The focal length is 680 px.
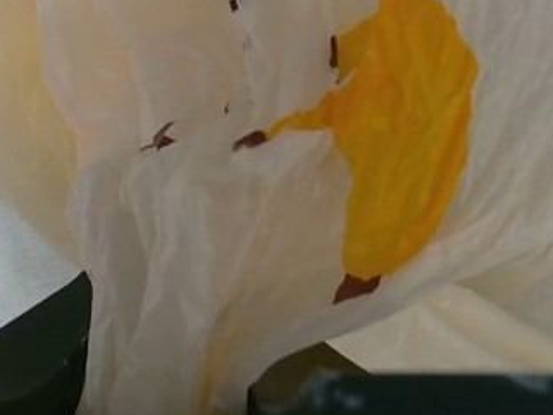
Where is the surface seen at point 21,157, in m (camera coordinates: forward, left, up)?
(0.229, 0.090, 0.017)

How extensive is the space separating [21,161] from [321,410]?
0.713 ft

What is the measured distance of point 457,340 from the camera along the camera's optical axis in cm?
24.4

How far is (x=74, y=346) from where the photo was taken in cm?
8.3

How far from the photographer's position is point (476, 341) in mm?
246

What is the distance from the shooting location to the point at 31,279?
0.796 feet

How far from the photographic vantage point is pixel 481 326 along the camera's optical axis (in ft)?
0.807

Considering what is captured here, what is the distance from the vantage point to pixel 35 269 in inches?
9.53

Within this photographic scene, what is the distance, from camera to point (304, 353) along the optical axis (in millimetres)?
87

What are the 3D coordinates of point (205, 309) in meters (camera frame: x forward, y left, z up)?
(0.093, 0.010, -0.014)

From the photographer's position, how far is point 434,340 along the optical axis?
24.2 cm

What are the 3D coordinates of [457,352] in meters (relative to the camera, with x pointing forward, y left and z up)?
(0.244, -0.061, -0.050)

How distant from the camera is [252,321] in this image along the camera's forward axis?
9.3cm
